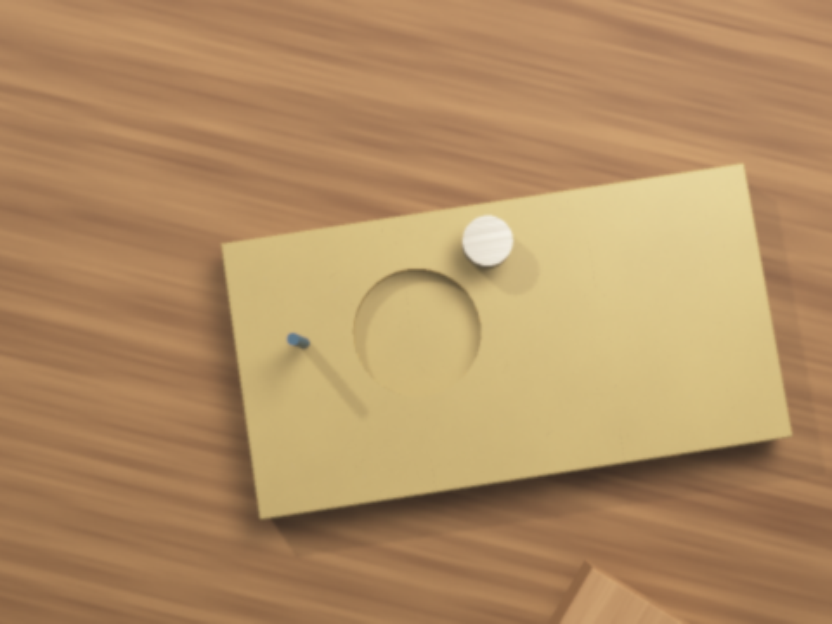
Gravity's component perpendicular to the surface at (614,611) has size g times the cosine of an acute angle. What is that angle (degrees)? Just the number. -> 0
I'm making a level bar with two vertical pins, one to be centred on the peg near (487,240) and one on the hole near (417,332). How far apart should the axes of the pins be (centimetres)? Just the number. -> 4.3
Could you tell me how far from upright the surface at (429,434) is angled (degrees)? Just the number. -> 90
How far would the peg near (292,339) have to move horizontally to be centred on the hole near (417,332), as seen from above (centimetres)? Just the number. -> 4.4
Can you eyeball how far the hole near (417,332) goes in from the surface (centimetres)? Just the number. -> 0.7
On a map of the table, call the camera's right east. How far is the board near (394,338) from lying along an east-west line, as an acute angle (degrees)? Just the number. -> 9
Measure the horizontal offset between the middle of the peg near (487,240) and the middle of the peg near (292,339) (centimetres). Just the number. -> 8.0
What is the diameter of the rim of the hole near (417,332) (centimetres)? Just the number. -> 5.0
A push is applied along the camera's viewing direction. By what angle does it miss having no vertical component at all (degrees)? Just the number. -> 85
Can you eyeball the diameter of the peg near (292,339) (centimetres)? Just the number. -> 0.5
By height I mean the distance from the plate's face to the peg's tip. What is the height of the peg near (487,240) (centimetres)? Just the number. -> 1.4
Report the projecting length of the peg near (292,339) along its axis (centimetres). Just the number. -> 3.3
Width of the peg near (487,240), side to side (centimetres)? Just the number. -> 1.9
